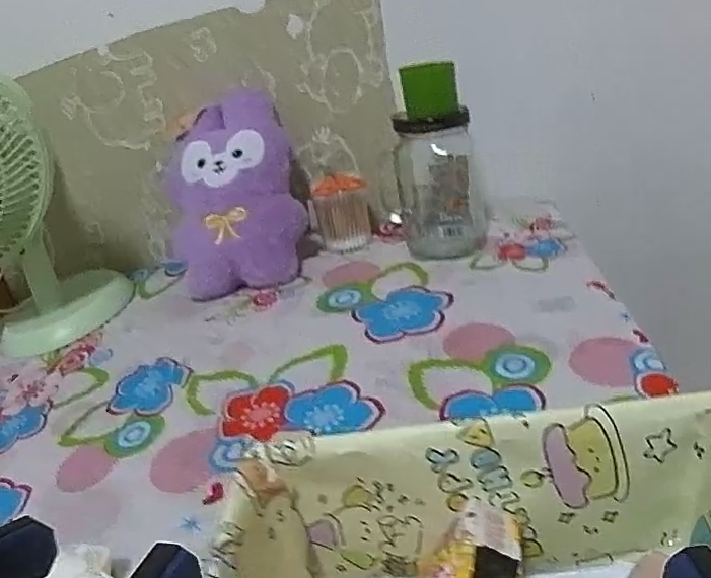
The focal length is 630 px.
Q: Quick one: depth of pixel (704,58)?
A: 63.0 centimetres
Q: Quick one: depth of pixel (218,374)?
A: 48.8 centimetres
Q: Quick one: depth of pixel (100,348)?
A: 58.2 centimetres
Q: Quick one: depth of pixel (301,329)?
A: 53.1 centimetres
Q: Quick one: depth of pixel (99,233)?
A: 75.2 centimetres
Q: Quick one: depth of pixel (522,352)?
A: 43.4 centimetres
